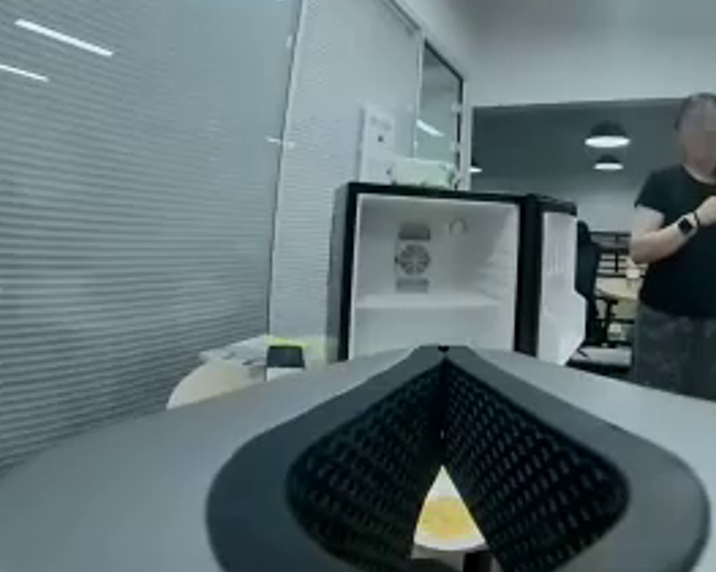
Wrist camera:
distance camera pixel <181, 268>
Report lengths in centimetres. 127.4 cm
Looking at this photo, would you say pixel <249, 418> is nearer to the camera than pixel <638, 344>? yes
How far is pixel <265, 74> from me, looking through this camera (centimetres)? 136.6 cm
